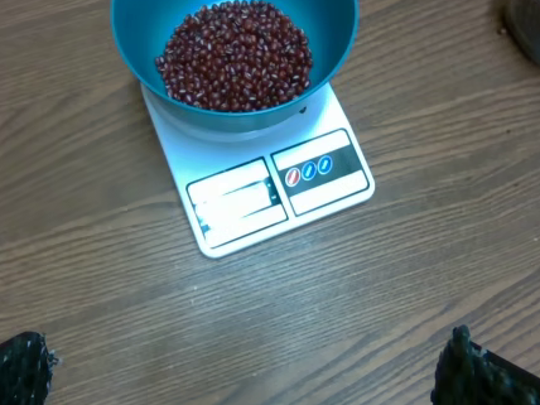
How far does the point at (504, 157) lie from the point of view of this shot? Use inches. 14.7 inches
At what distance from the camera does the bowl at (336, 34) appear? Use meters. 0.307 meters
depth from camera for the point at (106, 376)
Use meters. 0.298 meters
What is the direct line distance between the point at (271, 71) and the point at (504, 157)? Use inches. 8.7 inches
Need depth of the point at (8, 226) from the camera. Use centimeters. 32.5 centimeters
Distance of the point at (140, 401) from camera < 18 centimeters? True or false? false
